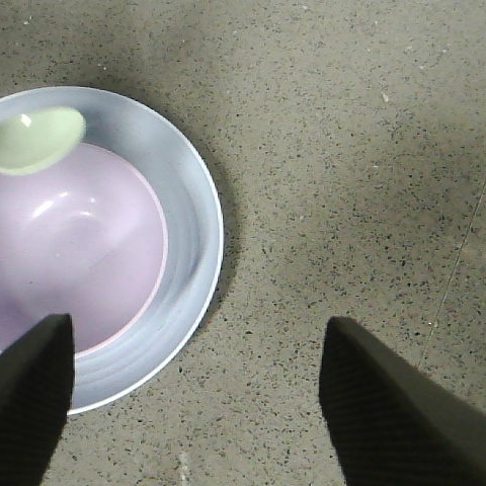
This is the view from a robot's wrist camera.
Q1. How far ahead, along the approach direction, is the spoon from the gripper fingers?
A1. about 13.7 cm

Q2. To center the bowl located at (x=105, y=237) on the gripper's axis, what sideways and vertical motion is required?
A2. left 6.5 cm, then down 6.3 cm

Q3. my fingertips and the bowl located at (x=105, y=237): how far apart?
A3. about 24.0 cm

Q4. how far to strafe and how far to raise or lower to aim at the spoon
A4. left 8.2 cm, then up 2.2 cm

